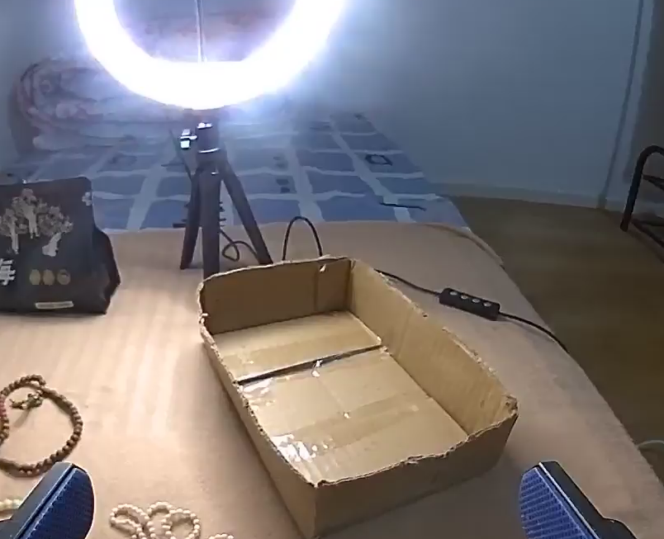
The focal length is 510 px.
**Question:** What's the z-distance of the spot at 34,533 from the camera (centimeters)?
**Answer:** 7.2 cm.

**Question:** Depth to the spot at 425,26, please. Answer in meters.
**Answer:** Roughly 1.614 m.

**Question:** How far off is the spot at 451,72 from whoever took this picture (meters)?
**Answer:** 1.705 m or so.

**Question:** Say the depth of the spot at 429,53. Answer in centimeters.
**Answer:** Depth: 166.3 cm.

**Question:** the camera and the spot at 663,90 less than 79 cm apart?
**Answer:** no

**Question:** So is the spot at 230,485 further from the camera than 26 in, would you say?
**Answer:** no

